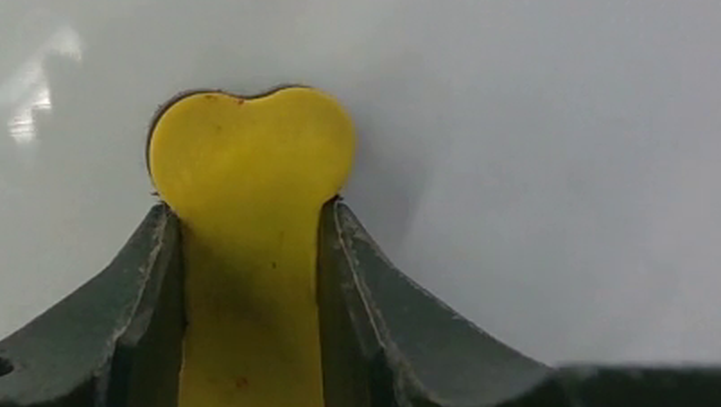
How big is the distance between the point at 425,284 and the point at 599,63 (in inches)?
2.36

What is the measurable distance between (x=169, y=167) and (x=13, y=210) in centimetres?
3.8

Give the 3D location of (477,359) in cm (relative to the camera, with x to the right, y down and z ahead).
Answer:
(1.1, 1.5, 8.1)

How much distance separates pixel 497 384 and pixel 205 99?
78 millimetres

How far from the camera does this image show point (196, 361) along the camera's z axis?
136mm

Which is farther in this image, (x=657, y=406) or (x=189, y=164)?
(x=189, y=164)

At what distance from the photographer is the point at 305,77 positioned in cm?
15.4

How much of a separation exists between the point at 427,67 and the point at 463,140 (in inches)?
0.69

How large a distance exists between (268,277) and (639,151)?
91mm

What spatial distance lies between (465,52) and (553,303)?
60 millimetres

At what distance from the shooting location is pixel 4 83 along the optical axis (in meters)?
0.138

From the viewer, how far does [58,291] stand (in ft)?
0.492

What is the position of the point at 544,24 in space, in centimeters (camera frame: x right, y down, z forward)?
(3.8, -3.8, 16.5)

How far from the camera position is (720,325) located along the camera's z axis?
195 mm

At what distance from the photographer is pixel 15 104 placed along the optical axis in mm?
140

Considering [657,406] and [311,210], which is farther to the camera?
[311,210]

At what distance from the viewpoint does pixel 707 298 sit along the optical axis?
0.192 meters

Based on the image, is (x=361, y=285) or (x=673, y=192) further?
(x=673, y=192)

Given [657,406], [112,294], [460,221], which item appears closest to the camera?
[657,406]

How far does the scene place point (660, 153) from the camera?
0.590 feet

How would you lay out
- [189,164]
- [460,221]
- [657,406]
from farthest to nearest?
1. [460,221]
2. [189,164]
3. [657,406]

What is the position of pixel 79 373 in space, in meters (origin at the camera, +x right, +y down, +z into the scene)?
(-0.026, 0.016, 0.071)

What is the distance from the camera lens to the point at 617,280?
18.4 cm
